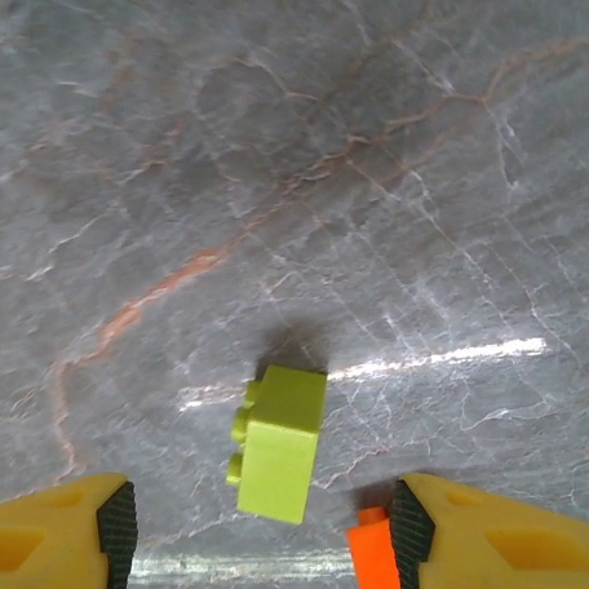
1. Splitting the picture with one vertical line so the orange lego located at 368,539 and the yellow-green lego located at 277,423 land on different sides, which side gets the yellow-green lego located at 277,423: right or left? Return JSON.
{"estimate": "left"}
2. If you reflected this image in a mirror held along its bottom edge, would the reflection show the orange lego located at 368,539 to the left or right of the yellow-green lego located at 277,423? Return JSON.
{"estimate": "right"}
